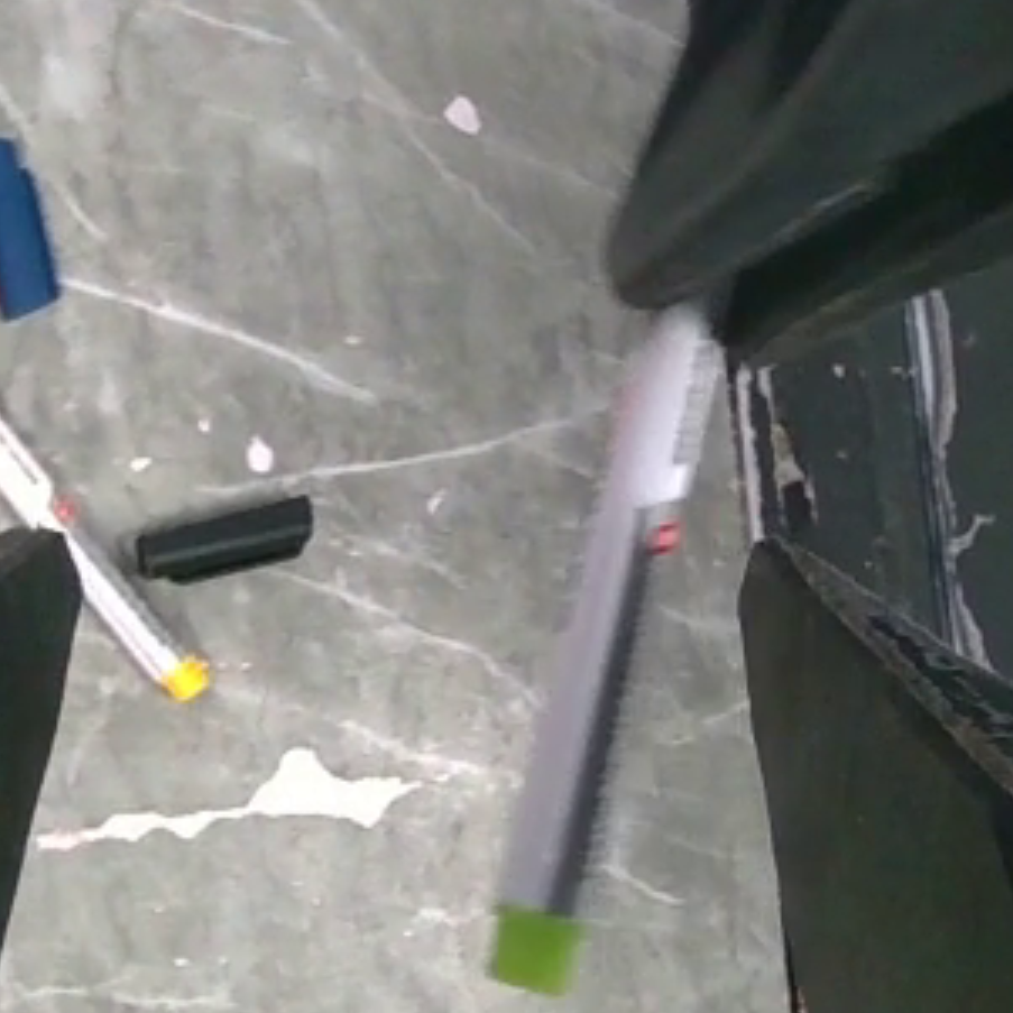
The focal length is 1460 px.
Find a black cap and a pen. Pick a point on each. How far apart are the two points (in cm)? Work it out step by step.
Black cap: at (227, 543), depth ≈ 34.1 cm
Pen: at (159, 654), depth ≈ 33.2 cm
Gap in the image plane ≈ 2.8 cm
Depth gap = 34.1 - 33.2 = 0.9 cm
Straight-line distance = √(gap in the image plane² + depth gap²) = √(2.8² + 0.9²) = 2.9 cm
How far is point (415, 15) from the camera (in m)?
0.39
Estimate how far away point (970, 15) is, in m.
0.10
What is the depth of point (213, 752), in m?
0.34
